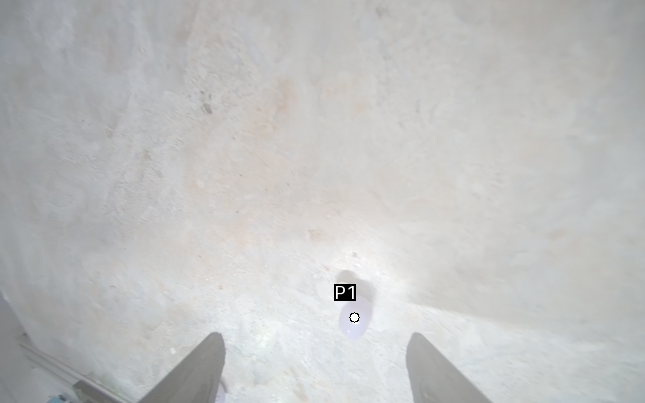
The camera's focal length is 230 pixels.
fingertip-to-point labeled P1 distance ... 36 mm
